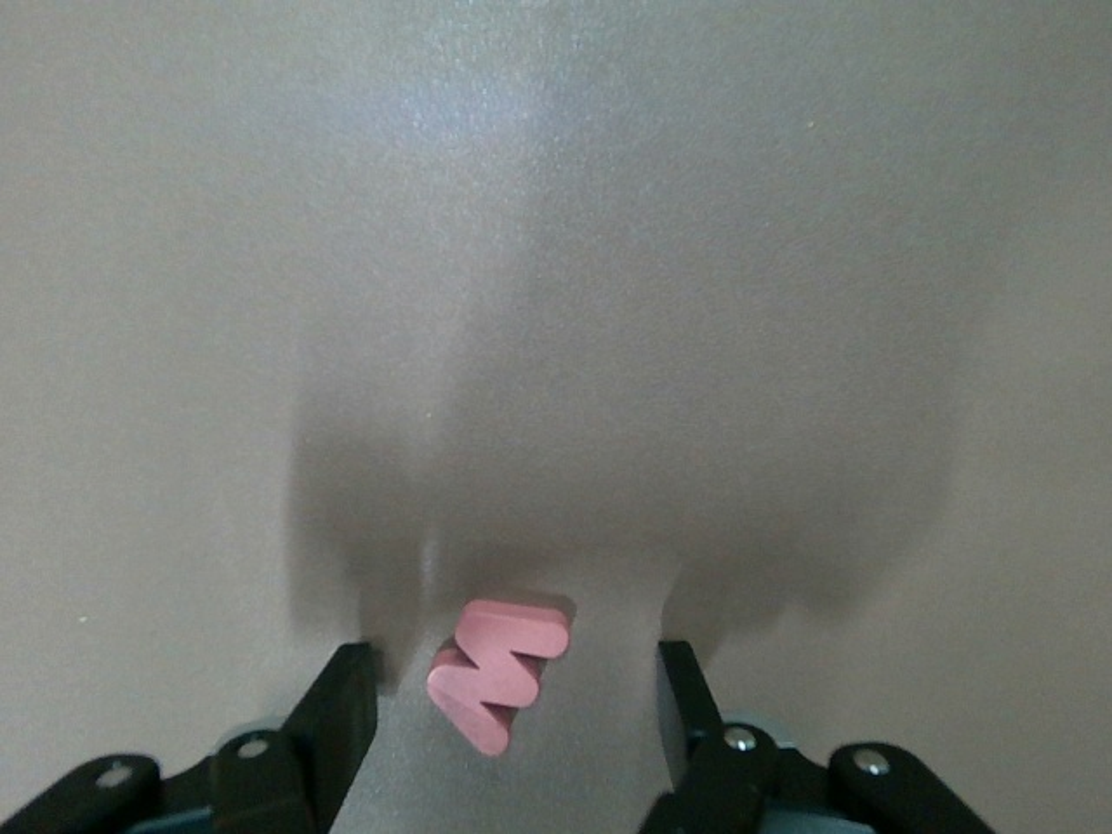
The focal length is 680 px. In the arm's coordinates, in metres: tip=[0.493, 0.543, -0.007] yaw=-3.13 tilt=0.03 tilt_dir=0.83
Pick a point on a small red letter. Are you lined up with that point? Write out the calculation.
Small red letter: pixel (501, 669)
Spot straight below the gripper: (515, 664)
Error right in the picture ≈ -0.002 m
Error up in the picture ≈ 0.005 m
Picture right, in the arm's axes = (cos(yaw), sin(yaw)) = (cos(-3.13), sin(-3.13)) = (-1.000, -0.012)
Picture up, in the arm's axes = (-sin(yaw), cos(yaw)) = (0.012, -1.000)
Move = error right × picture right + error up × picture up = -0.002 × (-1.000, -0.012) + 0.005 × (0.012, -1.000) = (0.002, -0.005) m
Target = tip + move = (0.493, 0.543) + (0.002, -0.005) = (0.495, 0.538) m
Distance to move = √(0.002² + (-0.005)²) = 0.005 m
Lined up (within 0.02 m)? 0.005 < 0.02, so yes
